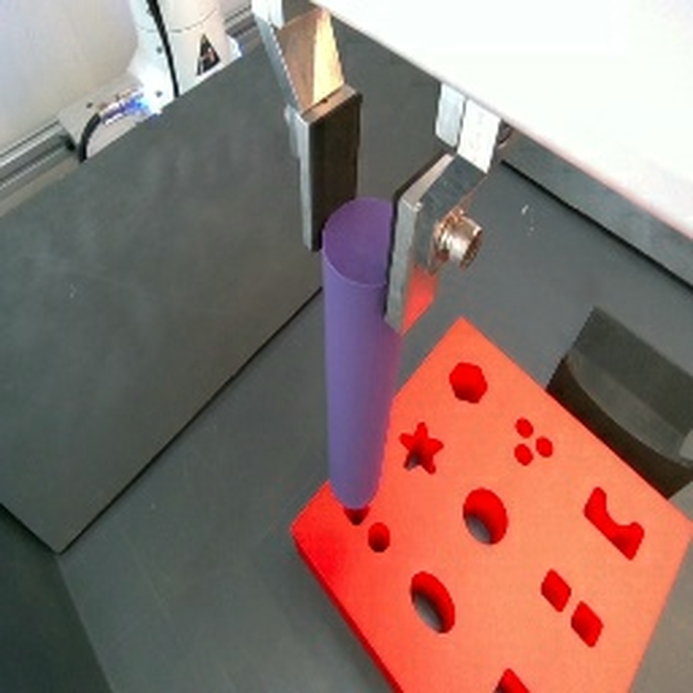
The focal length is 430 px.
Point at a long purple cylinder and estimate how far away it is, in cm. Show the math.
Location: (355, 366)
Opposite edges: (325, 359), (398, 357)
Span in pixels = sqrt((398 - 325)^2 + (359 - 357)^2) = 73 px
Actual span: about 3.1 cm
Distance from the camera = focal length * actual span / span in pixels = 430 * 3.1 / 73 = 18.3 cm
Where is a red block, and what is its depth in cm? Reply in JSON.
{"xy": [515, 542], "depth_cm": 33.1}
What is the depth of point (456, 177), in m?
0.117
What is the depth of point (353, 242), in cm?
15.3
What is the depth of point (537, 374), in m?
0.449
